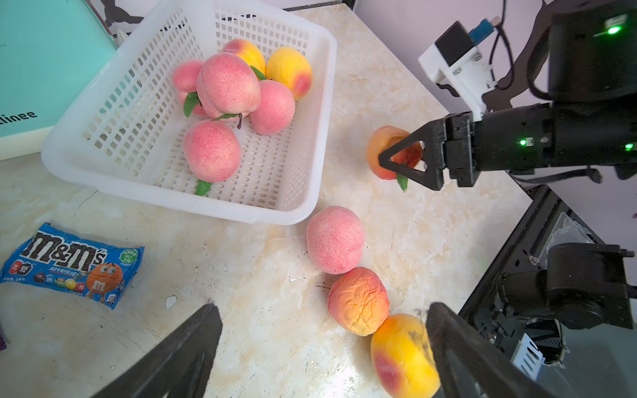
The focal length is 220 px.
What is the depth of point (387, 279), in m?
0.344
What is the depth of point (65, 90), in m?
0.249
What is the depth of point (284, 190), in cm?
34.8
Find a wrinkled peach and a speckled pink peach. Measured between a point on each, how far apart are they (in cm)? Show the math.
Wrinkled peach: at (357, 301), depth ~ 25.7 cm
Speckled pink peach: at (334, 228), depth ~ 27.0 cm
Offset in the image plane ~ 8.1 cm
Depth offset = 27.0 - 25.7 = 1.3 cm
Total distance = sqrt(offset in the image plane**2 + depth offset**2) = sqrt(8.1**2 + 1.3**2) = 8.2 cm
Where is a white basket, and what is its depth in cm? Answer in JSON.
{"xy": [111, 148], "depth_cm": 25.0}
